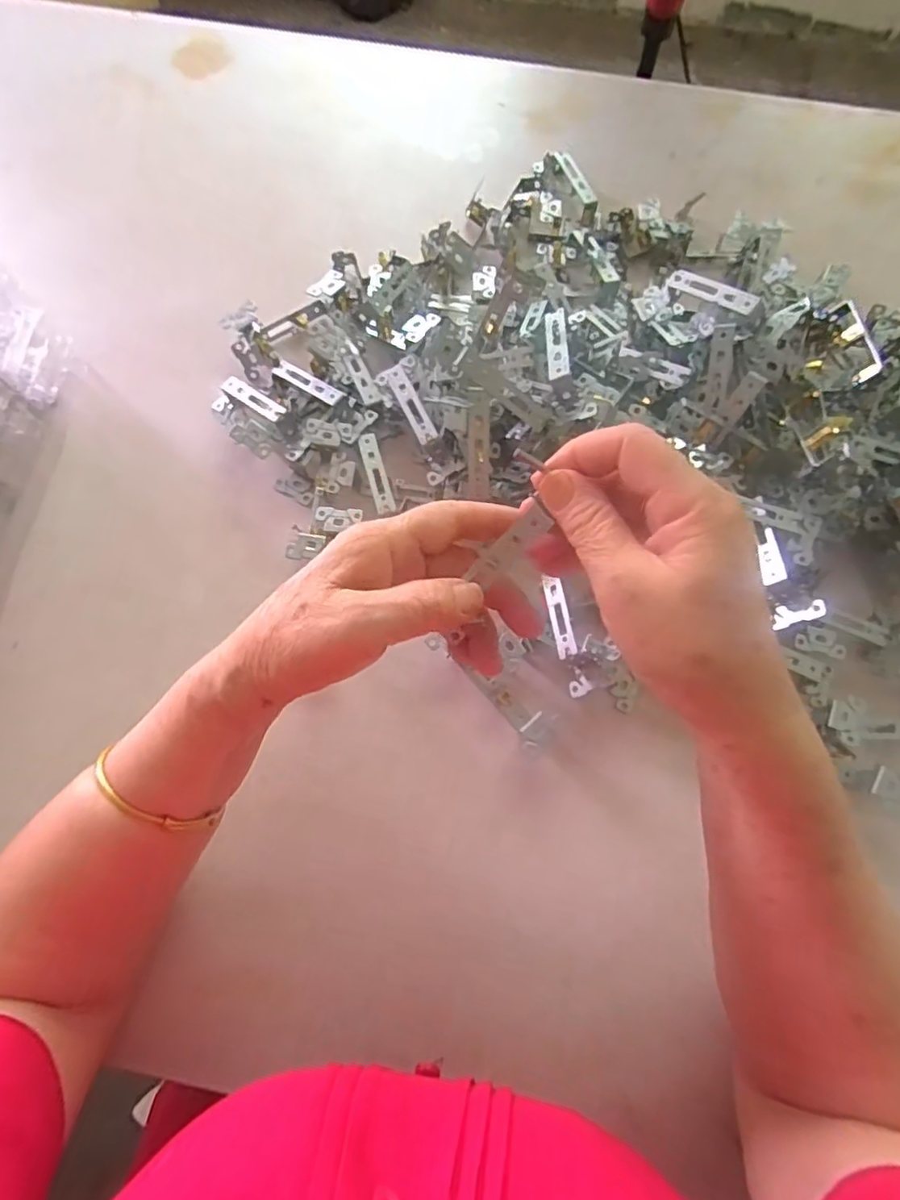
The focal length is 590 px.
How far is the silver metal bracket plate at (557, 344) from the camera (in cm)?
38.7
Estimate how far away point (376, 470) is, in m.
0.433
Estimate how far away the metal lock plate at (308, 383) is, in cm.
44.6
